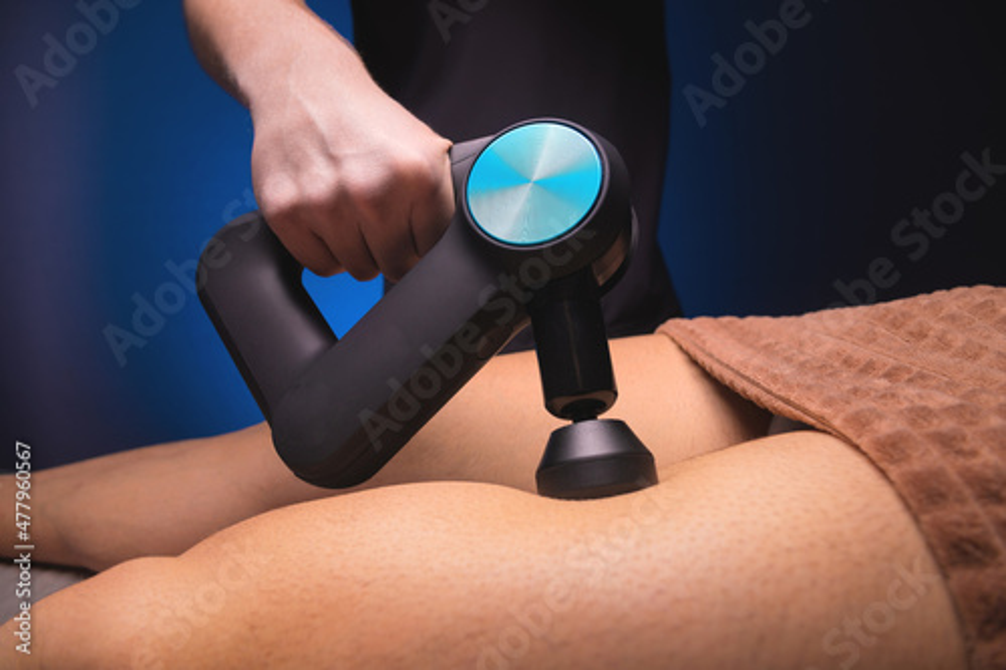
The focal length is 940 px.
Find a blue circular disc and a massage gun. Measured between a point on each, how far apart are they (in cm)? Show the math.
Blue circular disc: at (534, 184), depth ≈ 40.1 cm
Massage gun: at (449, 316), depth ≈ 40.6 cm
Difference in the image plane ≈ 6.7 cm
Depth difference = 40.6 − 40.1 = 0.5 cm
Straight-line distance = √(difference in the image plane² + depth difference²) = √(6.7² + 0.5²) = 6.7 cm
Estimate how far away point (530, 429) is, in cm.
52.5
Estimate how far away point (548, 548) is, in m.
0.334
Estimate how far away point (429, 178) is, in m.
0.423
